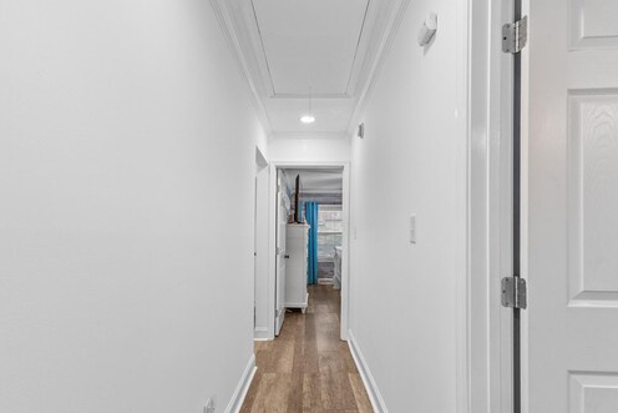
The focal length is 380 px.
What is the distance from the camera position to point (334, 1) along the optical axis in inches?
81.5

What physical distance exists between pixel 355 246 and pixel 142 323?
287cm

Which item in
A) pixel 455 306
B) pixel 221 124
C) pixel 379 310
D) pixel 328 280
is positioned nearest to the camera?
pixel 455 306

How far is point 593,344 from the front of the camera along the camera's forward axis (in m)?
1.09

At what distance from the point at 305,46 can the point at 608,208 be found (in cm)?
199

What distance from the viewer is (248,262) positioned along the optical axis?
9.76 feet

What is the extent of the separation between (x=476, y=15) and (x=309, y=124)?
3.01 metres

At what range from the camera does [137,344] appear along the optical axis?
112 centimetres

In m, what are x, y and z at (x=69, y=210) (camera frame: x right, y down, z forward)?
(-0.52, 0.01, 0.82)

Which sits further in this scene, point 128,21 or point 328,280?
point 328,280

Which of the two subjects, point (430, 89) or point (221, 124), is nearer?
point (430, 89)

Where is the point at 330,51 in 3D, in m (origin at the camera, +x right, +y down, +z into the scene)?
(0.15, -1.04, 2.62)

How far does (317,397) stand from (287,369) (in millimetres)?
595

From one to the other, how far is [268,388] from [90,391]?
218 cm

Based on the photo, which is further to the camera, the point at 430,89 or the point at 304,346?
the point at 304,346

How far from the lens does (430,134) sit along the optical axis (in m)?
1.55

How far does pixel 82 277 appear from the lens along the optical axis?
861 mm

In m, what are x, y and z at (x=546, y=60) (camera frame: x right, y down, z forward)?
(0.70, -0.43, 1.15)

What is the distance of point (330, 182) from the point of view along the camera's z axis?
792 cm

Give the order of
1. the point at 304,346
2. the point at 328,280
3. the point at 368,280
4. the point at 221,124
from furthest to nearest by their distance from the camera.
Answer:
the point at 328,280 → the point at 304,346 → the point at 368,280 → the point at 221,124

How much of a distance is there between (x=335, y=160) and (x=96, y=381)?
12.0 ft

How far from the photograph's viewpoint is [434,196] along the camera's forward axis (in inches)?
58.7

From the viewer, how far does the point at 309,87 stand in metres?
3.25
